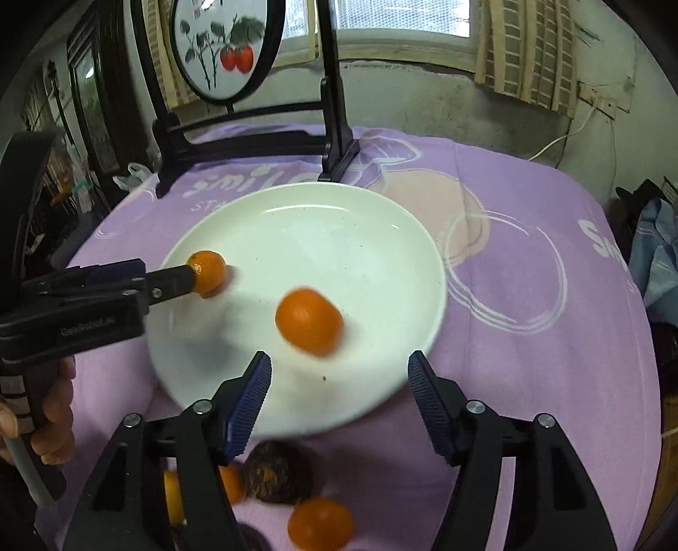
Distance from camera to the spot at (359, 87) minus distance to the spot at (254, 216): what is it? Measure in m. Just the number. 0.443
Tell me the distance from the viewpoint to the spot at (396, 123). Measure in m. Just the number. 0.795
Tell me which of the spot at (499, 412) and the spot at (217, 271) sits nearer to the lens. spot at (499, 412)
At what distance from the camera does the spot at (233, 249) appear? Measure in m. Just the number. 0.254
